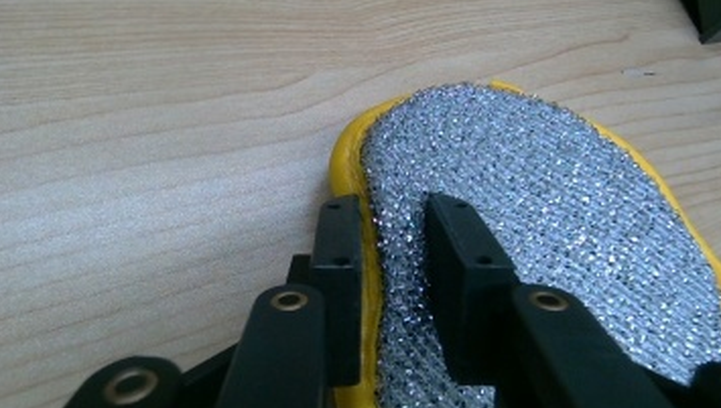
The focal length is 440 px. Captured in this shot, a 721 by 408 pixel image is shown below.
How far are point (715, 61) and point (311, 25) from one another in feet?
0.660

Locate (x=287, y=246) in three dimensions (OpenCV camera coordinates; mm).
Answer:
(-20, 12, 123)

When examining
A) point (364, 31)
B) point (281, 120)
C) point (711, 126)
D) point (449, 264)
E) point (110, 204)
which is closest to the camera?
point (449, 264)

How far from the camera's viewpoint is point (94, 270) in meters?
0.106

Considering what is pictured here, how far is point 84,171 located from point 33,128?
0.018 meters

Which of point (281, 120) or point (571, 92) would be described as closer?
point (281, 120)

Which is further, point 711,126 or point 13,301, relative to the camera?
point 711,126

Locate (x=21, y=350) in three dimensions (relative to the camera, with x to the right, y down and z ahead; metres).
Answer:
(-0.076, 0.033, 0.096)

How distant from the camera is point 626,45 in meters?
0.203

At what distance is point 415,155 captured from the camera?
4.25 inches

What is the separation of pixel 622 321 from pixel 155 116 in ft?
0.421

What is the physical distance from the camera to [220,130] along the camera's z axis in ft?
0.426

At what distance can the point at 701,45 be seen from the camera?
22.0 centimetres

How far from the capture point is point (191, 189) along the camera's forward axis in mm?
121

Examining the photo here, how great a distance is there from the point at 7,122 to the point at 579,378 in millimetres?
140

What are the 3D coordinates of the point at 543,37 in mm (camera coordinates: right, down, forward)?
(78, -71, 189)

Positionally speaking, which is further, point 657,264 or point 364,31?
point 364,31

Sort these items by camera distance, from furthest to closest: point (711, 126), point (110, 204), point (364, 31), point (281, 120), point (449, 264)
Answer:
point (711, 126) > point (364, 31) > point (281, 120) > point (110, 204) > point (449, 264)

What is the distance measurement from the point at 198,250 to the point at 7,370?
0.156 ft

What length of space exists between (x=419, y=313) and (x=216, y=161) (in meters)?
0.073

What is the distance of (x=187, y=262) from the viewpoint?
0.373ft

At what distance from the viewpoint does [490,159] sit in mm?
108

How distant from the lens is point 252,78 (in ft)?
0.459
